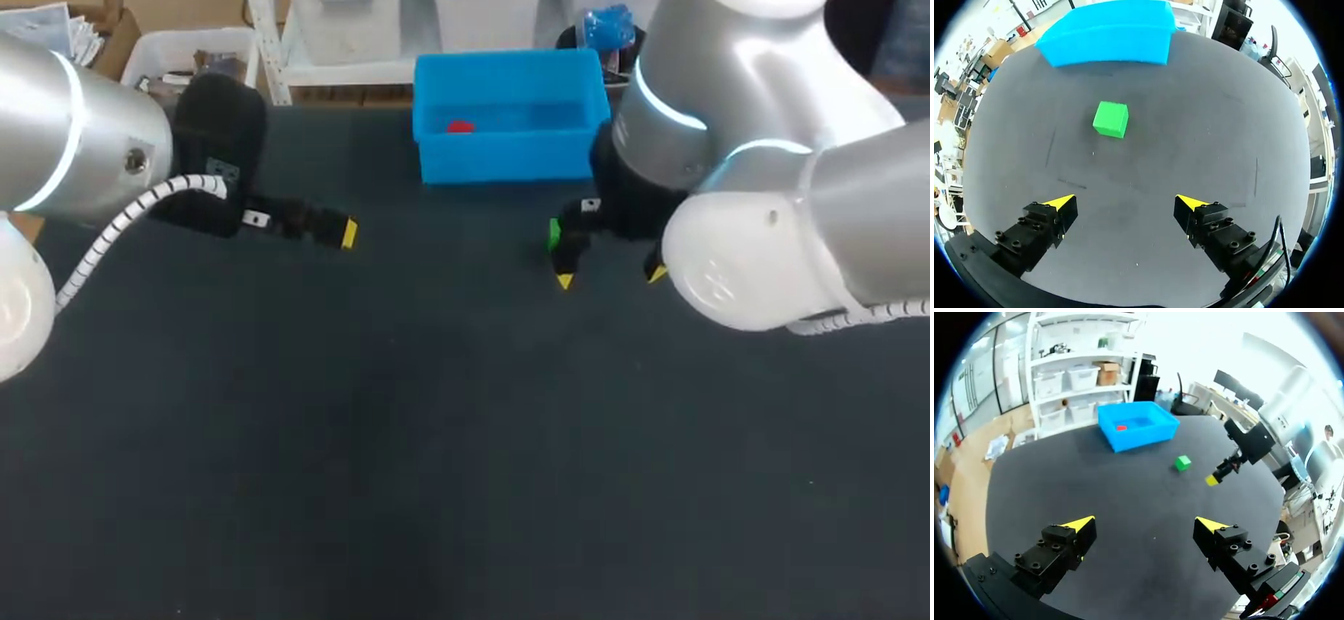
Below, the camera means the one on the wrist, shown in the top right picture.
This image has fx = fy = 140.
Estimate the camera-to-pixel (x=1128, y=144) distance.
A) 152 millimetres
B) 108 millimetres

A

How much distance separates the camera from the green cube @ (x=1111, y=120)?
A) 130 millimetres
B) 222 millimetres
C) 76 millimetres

A

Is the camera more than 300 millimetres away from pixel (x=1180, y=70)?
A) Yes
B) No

B

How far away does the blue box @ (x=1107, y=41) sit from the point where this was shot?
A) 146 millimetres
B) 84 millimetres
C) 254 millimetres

A

